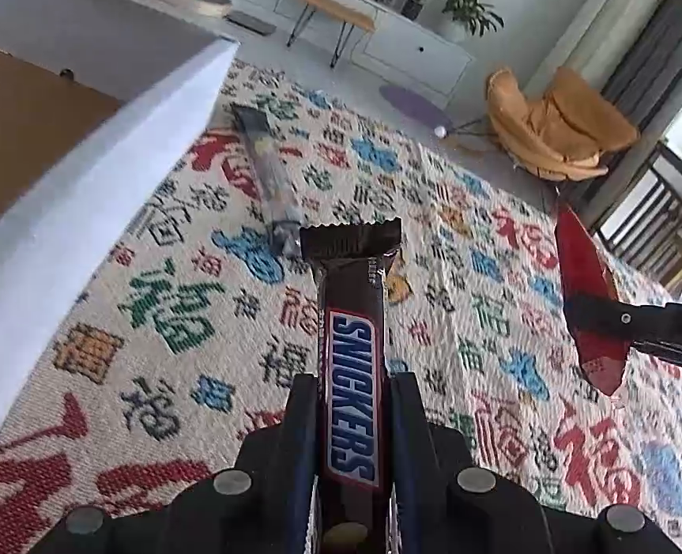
distance from camera to the white box near (29, 258), in mm? Reply in plain English. It's roughly 160 mm from the lens.
distance from camera to the patterned tablecloth near (203, 344), in mm? Reply in plain English. It's roughly 282 mm from the lens.
distance from camera to the point at (15, 475), in mm? Reply in plain English. It's roughly 174 mm from the lens.
distance from camera to the point at (539, 530), in mm? Reply in plain English. It's roughly 63 mm from the lens.
distance from camera to the point at (463, 303), in mm? Reply in plain English. It's roughly 447 mm from the lens.
